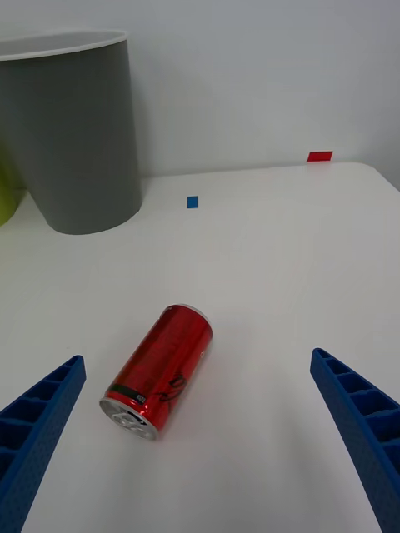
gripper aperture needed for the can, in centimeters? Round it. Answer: It measures about 5 cm.
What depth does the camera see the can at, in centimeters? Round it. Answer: Somewhere near 25 cm.
